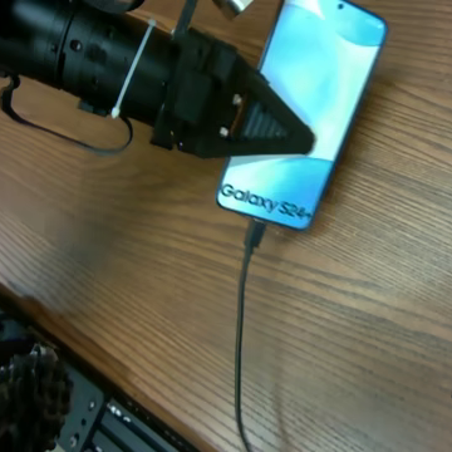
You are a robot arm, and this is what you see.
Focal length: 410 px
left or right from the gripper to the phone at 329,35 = Right
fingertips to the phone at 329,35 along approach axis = 23.3 centimetres
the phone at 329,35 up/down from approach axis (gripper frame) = Up 7.3 centimetres
